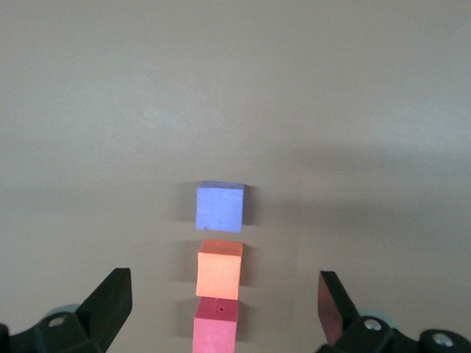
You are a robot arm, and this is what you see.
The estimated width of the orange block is 2.4 inches.
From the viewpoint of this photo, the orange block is 17.3 inches away.
